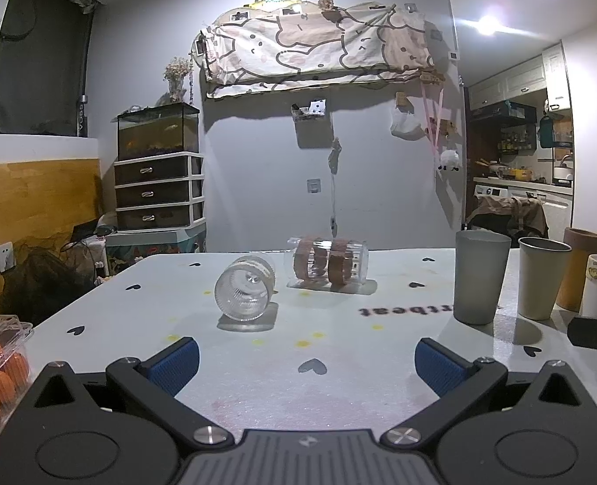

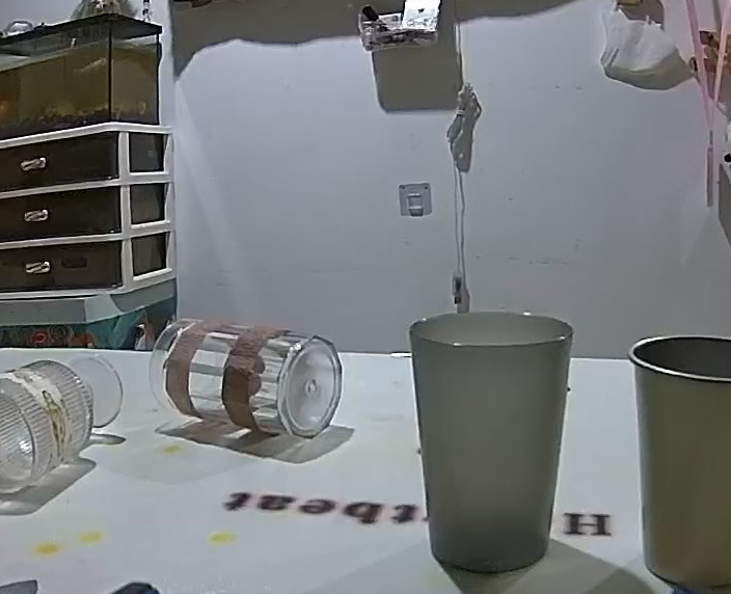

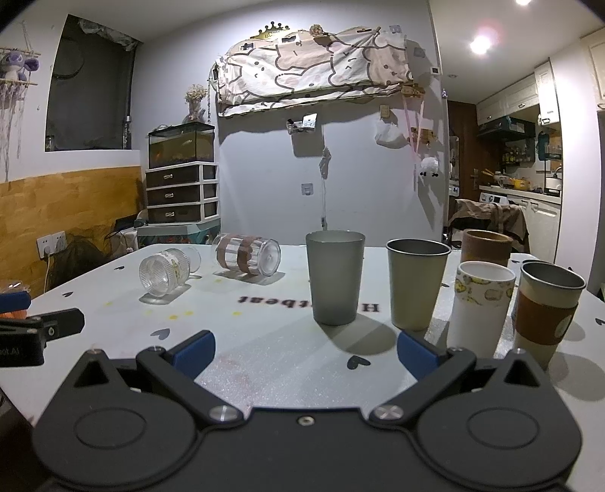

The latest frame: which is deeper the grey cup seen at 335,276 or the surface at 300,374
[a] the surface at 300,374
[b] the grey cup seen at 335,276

b

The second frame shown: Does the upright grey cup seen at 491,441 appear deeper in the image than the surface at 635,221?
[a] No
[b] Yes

a

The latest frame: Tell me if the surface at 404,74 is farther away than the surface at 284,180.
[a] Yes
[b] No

b

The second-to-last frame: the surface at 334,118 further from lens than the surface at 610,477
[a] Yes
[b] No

a

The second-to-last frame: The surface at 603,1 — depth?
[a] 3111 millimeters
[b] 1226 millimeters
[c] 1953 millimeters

b

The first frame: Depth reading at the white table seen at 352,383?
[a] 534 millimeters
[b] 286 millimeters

b

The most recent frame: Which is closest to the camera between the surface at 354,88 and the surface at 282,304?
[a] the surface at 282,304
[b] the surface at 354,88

a

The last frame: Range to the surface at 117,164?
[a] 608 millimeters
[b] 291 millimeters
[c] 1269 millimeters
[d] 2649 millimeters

c

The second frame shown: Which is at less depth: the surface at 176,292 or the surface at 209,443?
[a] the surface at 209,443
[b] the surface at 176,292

a

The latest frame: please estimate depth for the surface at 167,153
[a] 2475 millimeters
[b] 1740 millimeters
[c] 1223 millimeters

c

